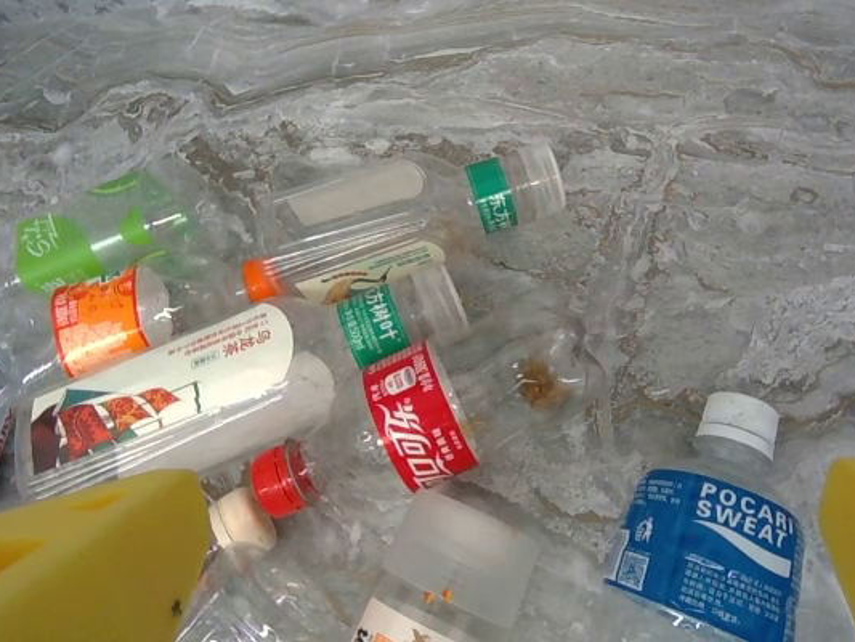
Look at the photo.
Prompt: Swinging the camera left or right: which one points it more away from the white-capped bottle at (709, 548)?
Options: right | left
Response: left

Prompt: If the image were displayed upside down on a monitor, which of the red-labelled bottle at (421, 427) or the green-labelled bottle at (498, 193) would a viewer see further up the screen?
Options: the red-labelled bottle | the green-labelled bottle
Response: the red-labelled bottle

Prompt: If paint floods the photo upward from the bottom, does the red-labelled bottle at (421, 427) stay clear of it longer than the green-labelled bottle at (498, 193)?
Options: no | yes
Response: no

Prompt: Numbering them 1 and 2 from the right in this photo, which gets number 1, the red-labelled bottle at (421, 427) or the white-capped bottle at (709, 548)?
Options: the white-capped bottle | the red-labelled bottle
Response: the white-capped bottle

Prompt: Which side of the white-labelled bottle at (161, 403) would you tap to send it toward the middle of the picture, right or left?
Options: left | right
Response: left

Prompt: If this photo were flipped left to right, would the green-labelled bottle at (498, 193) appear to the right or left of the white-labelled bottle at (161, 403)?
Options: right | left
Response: left

